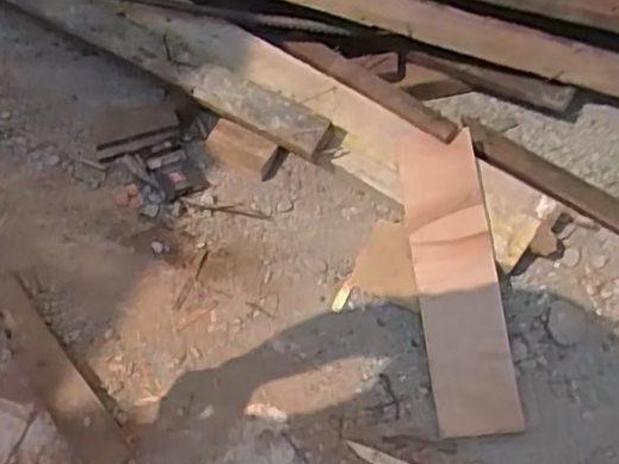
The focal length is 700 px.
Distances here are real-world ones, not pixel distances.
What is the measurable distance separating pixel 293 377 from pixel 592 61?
1.916ft

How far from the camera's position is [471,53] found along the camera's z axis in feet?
3.256

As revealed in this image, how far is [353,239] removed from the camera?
1.025 m

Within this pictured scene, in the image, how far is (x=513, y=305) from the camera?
976 mm

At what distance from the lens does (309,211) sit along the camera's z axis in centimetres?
106.0

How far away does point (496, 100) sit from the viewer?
1.101 m

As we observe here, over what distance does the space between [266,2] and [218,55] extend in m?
0.125

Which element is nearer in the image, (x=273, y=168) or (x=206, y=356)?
(x=206, y=356)

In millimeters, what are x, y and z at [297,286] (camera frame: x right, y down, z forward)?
(-17, 78, 1001)

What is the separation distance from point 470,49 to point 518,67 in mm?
70

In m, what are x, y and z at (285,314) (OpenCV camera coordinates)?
(-0.034, 0.116, 0.989)

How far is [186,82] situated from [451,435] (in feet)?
2.027

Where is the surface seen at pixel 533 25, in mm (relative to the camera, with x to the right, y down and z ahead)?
(302, -279, 964)

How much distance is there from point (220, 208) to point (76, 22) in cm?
37.1

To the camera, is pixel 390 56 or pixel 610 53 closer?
pixel 610 53

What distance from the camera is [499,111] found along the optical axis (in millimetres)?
1089

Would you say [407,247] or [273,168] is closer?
[407,247]

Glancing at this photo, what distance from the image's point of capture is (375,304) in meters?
0.978

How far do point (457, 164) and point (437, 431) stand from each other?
1.167 feet

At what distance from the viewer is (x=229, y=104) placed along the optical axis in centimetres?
103.4

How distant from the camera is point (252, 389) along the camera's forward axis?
939 mm
